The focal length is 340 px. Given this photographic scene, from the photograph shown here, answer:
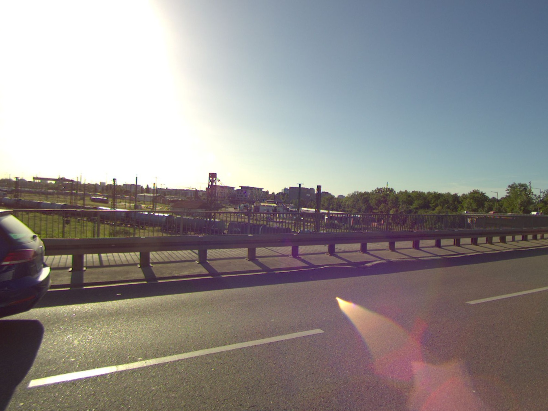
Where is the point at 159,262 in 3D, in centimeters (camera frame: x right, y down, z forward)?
(-262, 124, 757)

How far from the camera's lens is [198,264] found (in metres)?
7.67

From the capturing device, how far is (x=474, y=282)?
23.0 ft

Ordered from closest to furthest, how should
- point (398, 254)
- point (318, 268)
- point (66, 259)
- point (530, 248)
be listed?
point (66, 259), point (318, 268), point (398, 254), point (530, 248)

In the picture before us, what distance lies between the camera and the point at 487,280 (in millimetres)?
7254

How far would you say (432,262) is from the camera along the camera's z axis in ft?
31.1

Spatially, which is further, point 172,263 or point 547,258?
point 547,258

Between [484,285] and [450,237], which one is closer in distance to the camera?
[484,285]

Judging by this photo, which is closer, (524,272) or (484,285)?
(484,285)

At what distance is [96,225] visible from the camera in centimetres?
404

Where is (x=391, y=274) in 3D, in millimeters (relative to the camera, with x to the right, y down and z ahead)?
(2604, 1468, 7549)

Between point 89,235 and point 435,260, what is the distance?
923 centimetres

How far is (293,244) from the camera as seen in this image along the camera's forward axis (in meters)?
9.37

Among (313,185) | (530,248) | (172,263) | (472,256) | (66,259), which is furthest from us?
(313,185)

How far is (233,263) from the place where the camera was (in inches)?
308

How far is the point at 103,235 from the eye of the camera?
13.3ft

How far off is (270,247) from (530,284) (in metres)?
6.07

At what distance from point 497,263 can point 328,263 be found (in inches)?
192

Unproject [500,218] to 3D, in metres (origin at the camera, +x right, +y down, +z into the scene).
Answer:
(15.03, 0.82, 22.99)

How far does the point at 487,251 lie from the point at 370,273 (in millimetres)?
7152

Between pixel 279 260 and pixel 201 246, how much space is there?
6.46ft

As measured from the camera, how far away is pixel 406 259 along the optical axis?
999 centimetres

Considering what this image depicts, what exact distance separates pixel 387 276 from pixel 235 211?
5667 mm
